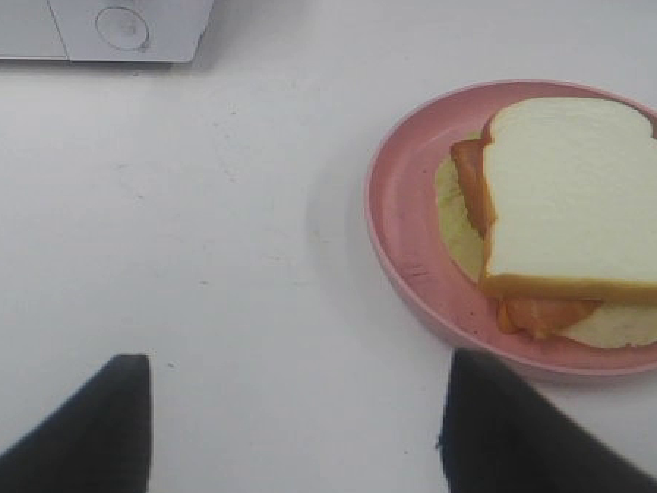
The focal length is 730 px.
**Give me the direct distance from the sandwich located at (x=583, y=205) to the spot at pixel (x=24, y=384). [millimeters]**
roughly 307 mm

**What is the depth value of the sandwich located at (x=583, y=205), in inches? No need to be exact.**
The sandwich located at (x=583, y=205) sits about 15 in away.

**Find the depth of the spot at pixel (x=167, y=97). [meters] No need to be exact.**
Maybe 0.52 m.

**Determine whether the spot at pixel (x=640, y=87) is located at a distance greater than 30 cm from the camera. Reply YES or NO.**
YES

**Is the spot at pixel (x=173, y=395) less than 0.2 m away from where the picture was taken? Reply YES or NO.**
NO

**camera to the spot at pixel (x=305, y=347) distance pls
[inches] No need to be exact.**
16 in.

